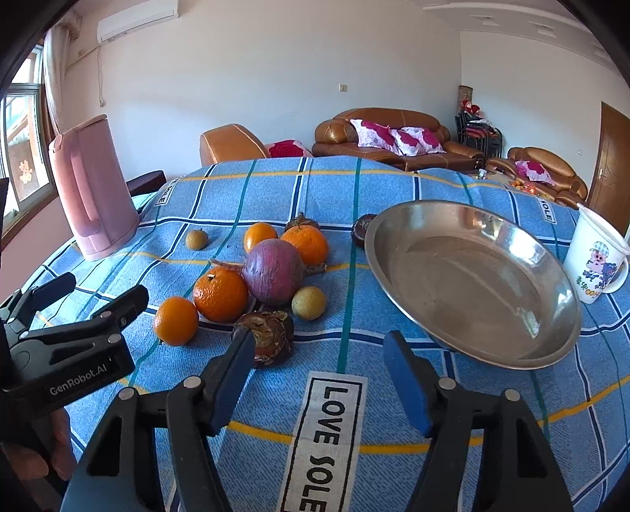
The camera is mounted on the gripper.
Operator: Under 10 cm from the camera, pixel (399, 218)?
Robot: no
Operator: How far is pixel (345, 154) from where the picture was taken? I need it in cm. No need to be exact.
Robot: 201 cm
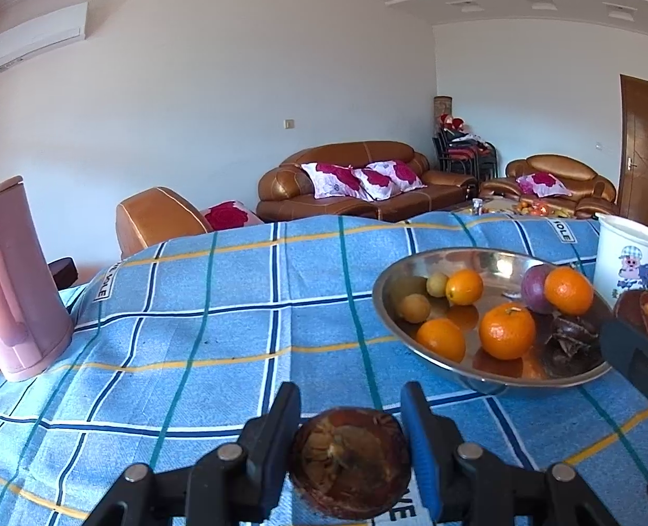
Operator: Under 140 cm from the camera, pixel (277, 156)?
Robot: no
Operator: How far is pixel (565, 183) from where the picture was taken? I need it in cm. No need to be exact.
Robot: 270 cm
